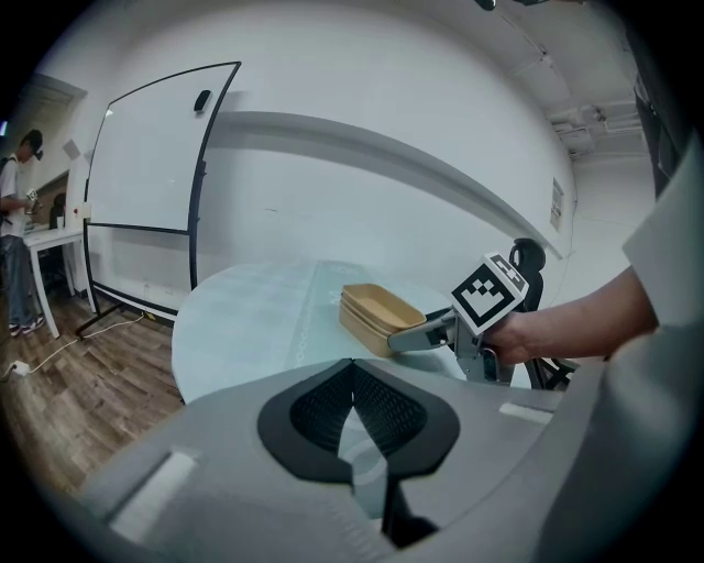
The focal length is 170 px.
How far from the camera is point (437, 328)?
0.644 feet

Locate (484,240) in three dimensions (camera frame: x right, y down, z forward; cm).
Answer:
(112.7, -33.1, 117.4)

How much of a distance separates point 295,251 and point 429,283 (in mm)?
979

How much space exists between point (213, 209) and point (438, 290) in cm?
166.3

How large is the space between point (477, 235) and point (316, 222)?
49.71 inches

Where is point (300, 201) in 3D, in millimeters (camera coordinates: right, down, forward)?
(-294, -446, 883)

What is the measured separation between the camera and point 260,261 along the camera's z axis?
0.941 m

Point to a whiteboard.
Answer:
[144, 177]

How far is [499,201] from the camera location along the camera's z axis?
970 millimetres

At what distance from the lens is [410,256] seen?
1.103m

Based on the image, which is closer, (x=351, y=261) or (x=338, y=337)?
(x=338, y=337)

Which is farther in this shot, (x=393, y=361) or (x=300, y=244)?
(x=300, y=244)

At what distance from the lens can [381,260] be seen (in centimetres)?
107.4

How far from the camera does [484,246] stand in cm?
119.4

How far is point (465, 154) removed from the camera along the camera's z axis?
78.6 cm

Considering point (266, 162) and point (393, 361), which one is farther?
point (266, 162)

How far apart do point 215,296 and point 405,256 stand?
3.442ft

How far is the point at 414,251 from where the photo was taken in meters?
1.094

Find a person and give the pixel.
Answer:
[17,236]
